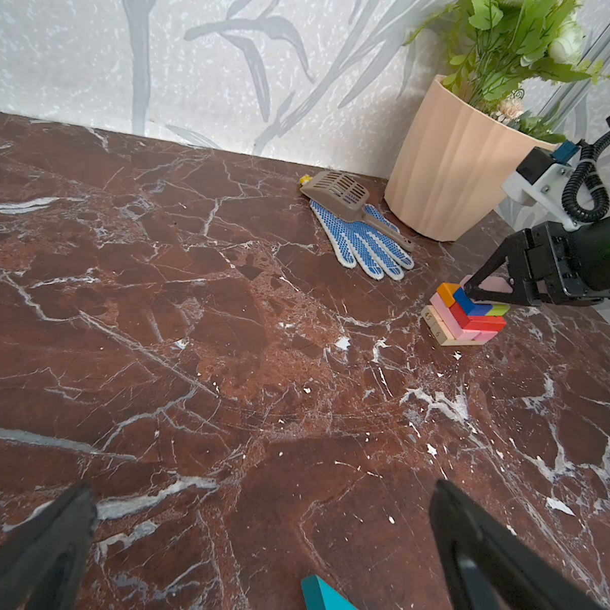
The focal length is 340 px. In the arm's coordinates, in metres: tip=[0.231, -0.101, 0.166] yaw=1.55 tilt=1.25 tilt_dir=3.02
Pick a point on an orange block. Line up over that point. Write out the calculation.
Orange block: pixel (450, 296)
Spot straight below the gripper: (182, 586)
Gap right in the picture ≈ 0.283 m
Gap up in the picture ≈ 0.265 m
Picture right, in the arm's axes = (cos(yaw), sin(yaw)) = (cos(1.55), sin(1.55)) = (0.021, 1.000)
Picture up, in the arm's axes = (-sin(yaw), cos(yaw)) = (-1.000, 0.021)
Move = gap right × picture right + gap up × picture up = 0.283 × (0.021, 1.000) + 0.265 × (-1.000, 0.021) = (-0.259, 0.289) m
New position = tip + move = (0.231, -0.101) + (-0.259, 0.289) = (-0.028, 0.188) m
Length of the move = √((-0.259)² + 0.289²) = 0.388 m
Already lined up (within 0.02 m)? 0.388 ≥ 0.02, so no
